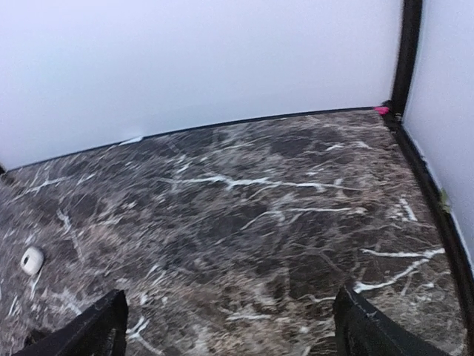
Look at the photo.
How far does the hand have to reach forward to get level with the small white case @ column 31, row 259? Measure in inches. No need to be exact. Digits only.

7

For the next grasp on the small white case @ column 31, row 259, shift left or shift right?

left

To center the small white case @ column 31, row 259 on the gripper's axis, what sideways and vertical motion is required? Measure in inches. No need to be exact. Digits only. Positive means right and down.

(-14, 7)

